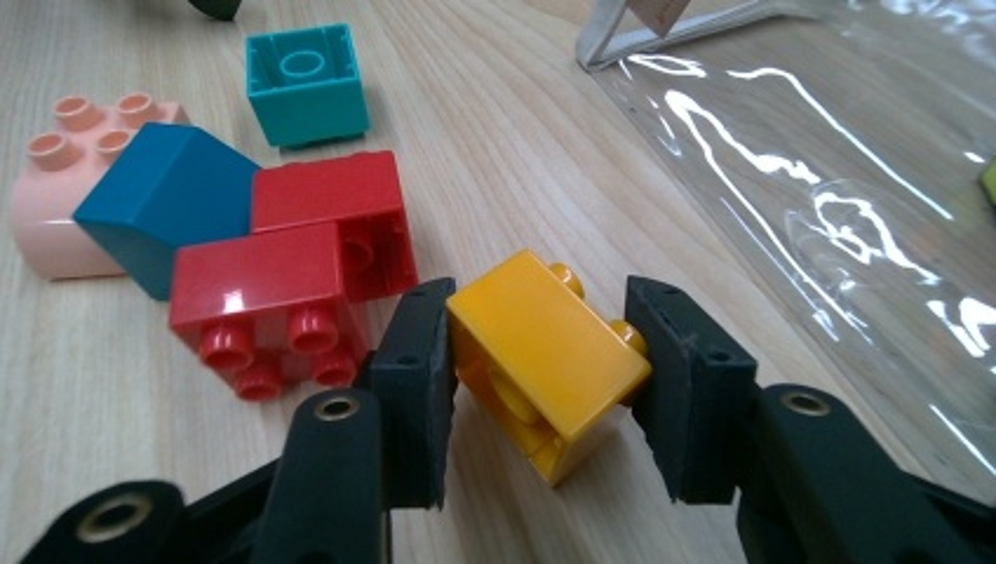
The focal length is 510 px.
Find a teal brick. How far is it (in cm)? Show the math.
Position in the image: (306, 83)
Endpoints: (247, 95), (361, 77)
Span in pixels = √((361 - 247)² + (95 - 77)²) = 115 px
True span ≈ 3.2 cm
Depth = focal length × true span / span in pixels = 510 × 3.2 / 115 = 14.2 cm
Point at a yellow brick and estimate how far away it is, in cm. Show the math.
Position in the image: (546, 353)
Endpoints: (470, 285), (603, 418)
Span in pixels = √((603 - 470)² + (418 - 285)²) = 188 px
True span ≈ 2.7 cm
Depth = focal length × true span / span in pixels = 510 × 2.7 / 188 = 7.3 cm
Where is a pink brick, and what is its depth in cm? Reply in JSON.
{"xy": [59, 177], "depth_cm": 12.6}
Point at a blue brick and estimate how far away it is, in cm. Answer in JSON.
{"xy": [165, 205], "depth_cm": 11.1}
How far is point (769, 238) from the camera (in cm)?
14.4
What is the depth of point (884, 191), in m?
0.155
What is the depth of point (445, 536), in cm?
10.0
